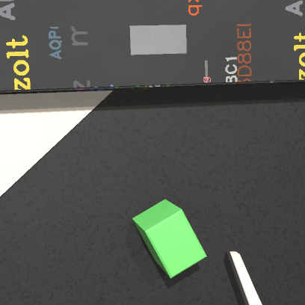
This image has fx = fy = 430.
The z-distance from the camera to pixel <57, 121> is 23.8 centimetres.
Looking through the camera, pixel <293, 148> is about 28.1 centimetres away.
The range from the camera to the block located at <170, 238> is 23.0 centimetres.
The camera's distance to pixel <125, 142> comes out to 25.1 centimetres.
